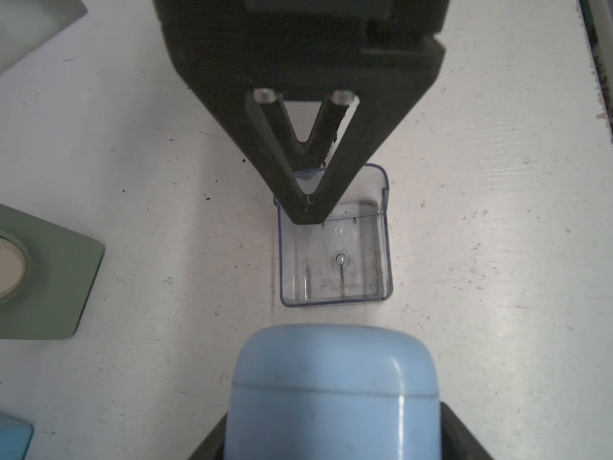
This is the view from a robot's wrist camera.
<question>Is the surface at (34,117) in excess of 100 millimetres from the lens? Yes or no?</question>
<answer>yes</answer>
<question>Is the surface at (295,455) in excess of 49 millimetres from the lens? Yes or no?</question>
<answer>yes</answer>
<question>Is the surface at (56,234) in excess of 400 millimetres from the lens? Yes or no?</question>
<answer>no</answer>
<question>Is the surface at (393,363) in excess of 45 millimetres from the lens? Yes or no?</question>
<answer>yes</answer>
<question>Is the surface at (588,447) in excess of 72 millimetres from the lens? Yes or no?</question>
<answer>yes</answer>
